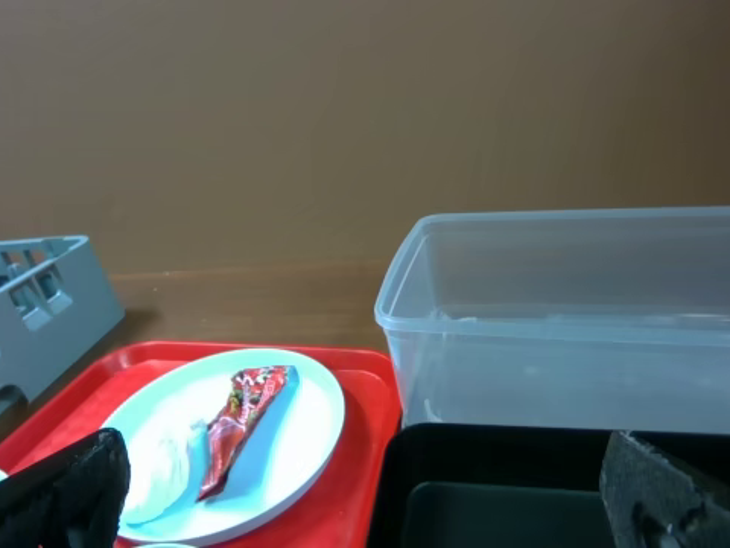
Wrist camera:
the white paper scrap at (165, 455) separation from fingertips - 289mm.
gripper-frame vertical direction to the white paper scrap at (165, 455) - Down.
